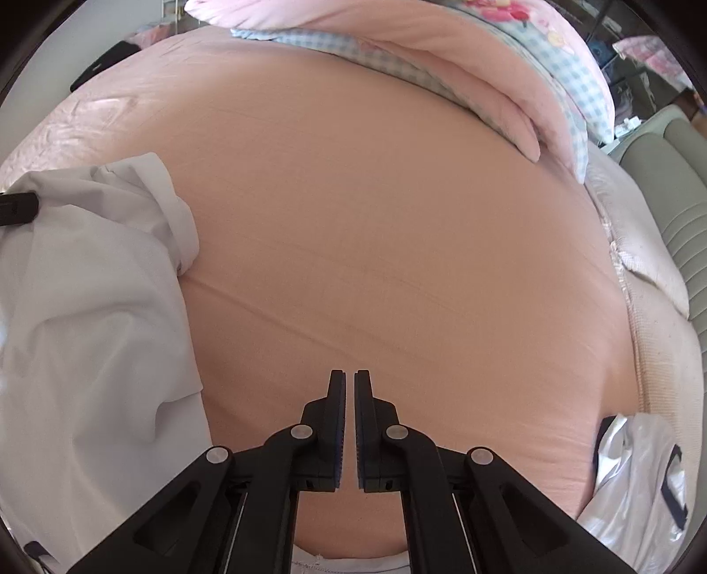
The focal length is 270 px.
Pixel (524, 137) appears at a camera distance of 0.33 metres.
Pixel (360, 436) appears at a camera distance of 0.08 metres.
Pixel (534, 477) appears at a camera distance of 0.15 metres.
